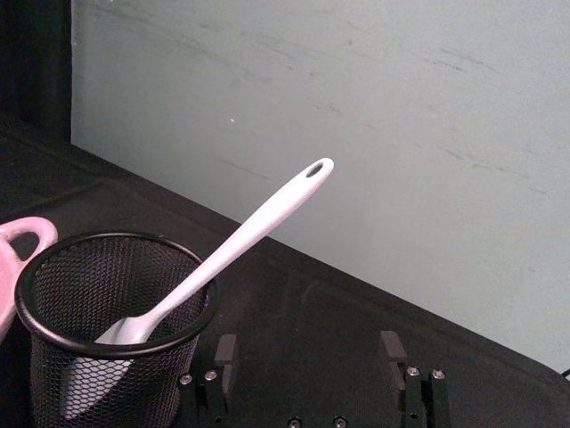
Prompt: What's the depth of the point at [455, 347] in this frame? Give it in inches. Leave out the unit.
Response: 15.1

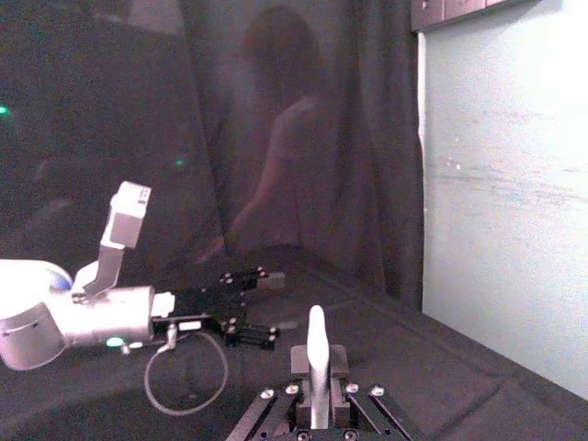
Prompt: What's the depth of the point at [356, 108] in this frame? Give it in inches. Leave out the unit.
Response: 33.3

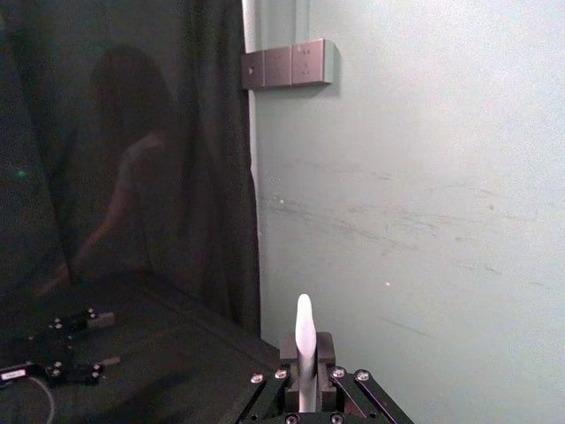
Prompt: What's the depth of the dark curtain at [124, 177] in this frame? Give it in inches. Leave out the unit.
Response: 34.4

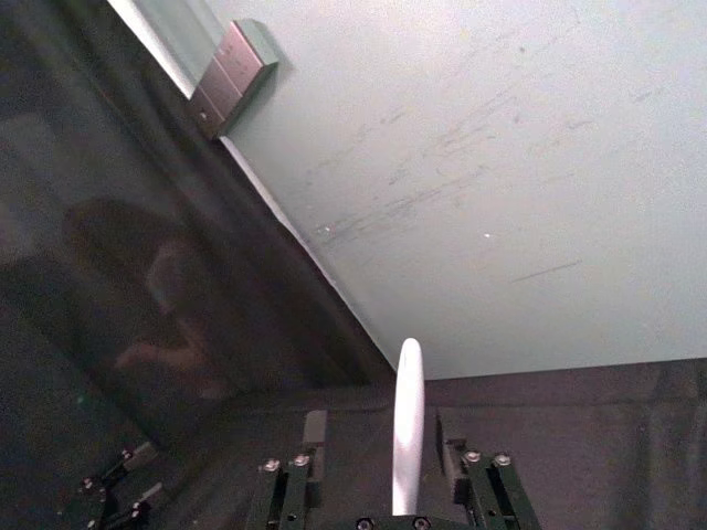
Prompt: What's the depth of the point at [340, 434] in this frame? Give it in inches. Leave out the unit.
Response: 19.8

